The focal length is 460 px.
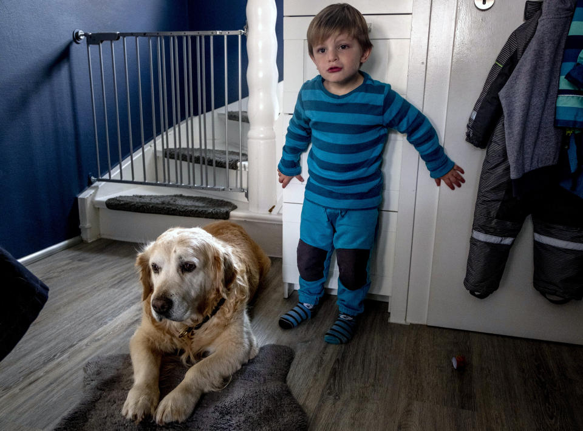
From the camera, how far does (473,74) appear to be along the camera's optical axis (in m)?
1.55

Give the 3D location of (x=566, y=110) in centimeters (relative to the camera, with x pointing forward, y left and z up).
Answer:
(133, -80, 30)

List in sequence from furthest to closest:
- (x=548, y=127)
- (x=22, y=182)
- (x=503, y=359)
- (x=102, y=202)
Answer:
(x=102, y=202)
(x=22, y=182)
(x=503, y=359)
(x=548, y=127)

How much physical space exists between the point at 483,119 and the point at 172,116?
9.08 ft

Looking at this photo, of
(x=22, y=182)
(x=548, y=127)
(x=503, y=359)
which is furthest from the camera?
(x=22, y=182)

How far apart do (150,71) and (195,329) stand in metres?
2.19

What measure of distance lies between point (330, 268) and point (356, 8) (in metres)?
1.03

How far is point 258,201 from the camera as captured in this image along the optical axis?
2598 mm

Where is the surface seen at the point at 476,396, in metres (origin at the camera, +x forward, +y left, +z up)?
(1.40, -0.57, -0.55)

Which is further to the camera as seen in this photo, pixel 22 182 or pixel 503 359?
pixel 22 182

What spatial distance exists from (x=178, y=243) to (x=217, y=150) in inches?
80.6

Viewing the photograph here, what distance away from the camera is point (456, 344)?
1.70m

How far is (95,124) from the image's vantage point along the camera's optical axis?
9.12ft

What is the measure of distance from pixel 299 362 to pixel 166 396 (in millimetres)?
475

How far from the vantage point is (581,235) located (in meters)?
1.42

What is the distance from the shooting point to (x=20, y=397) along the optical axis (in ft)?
4.50

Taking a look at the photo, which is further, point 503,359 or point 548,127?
point 503,359

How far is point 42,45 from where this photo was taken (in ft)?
7.87

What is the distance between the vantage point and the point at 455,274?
1.73 meters

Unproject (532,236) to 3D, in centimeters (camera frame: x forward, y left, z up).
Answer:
(160, -84, -7)

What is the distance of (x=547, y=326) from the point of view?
1.69 metres

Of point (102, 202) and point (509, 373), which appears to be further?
point (102, 202)

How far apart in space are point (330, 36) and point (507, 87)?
58 cm
